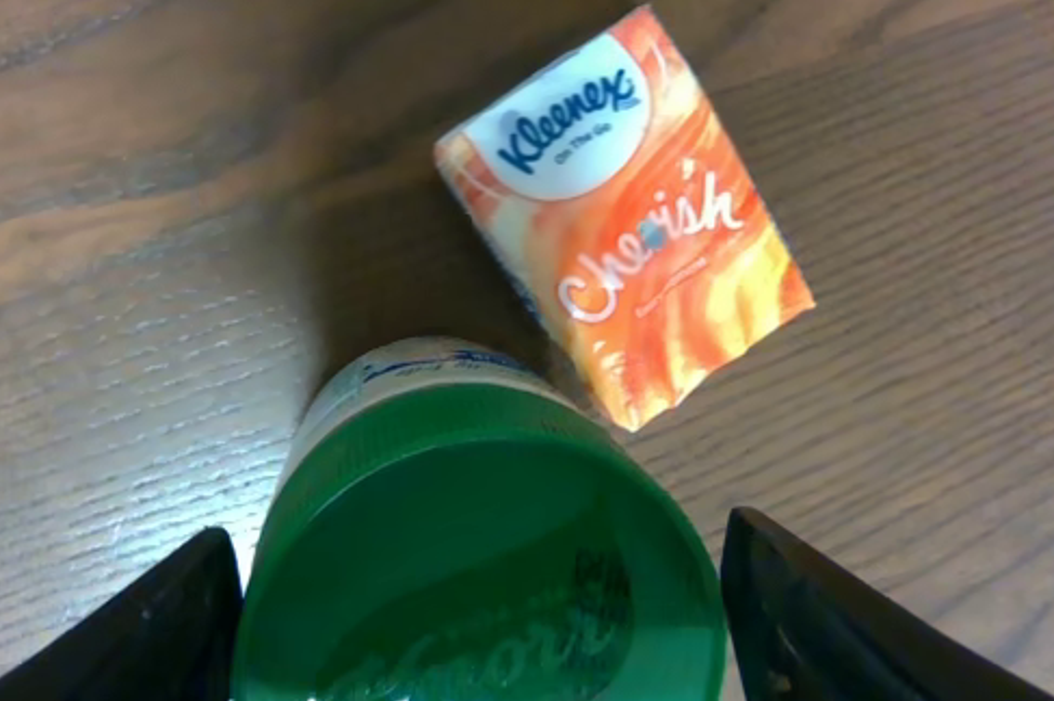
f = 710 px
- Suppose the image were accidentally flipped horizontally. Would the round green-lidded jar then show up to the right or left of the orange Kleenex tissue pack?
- Right
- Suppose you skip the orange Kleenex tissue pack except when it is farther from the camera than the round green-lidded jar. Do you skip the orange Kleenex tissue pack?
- No
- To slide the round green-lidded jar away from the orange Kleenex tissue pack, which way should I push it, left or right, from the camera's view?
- Left
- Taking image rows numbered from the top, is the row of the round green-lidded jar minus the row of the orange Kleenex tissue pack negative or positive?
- Positive
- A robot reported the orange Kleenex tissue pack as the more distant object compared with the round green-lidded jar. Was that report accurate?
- Yes
